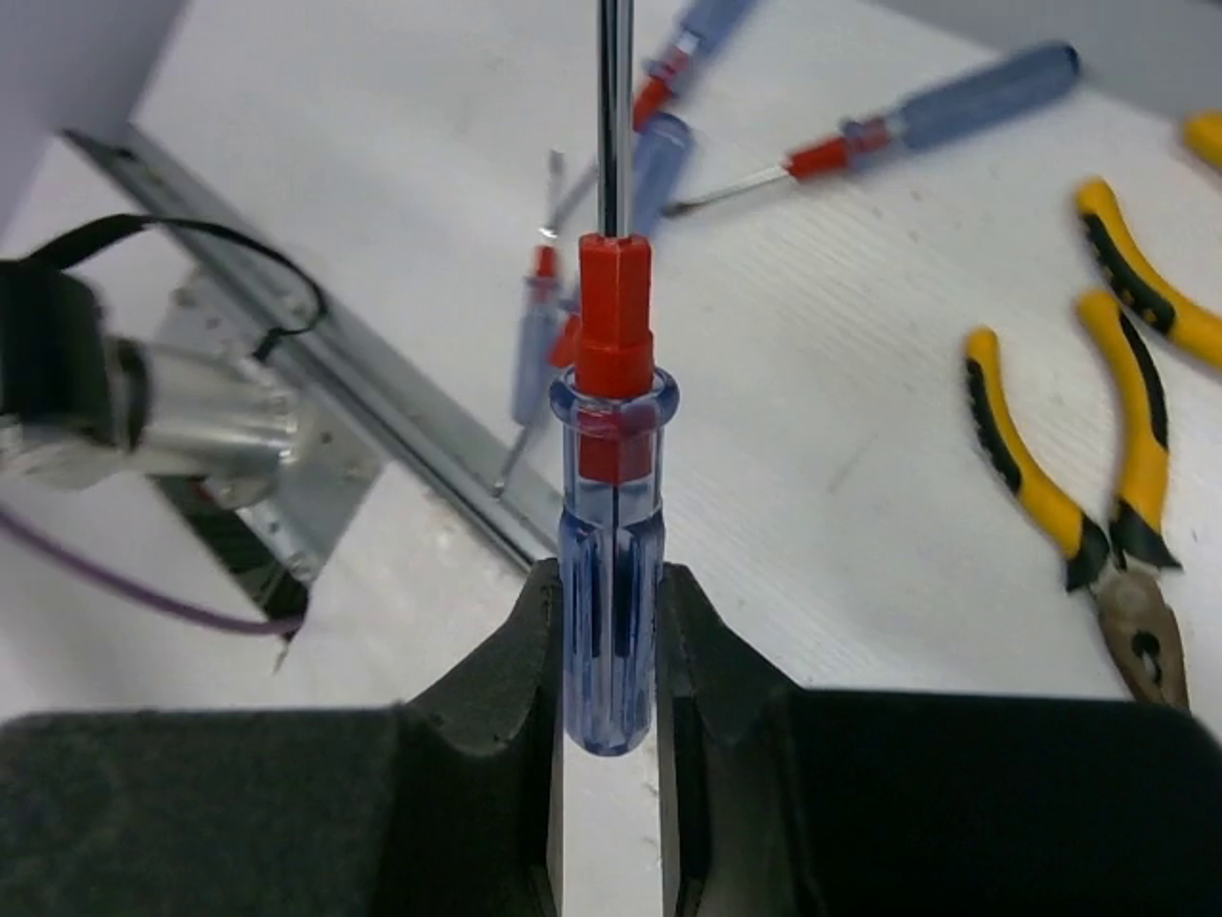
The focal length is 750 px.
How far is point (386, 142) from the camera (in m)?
0.407
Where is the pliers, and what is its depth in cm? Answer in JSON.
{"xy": [1117, 562], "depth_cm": 24.5}
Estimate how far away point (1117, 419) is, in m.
0.255
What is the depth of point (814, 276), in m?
0.304
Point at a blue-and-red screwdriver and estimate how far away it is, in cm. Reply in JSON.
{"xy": [613, 402], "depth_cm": 11.4}
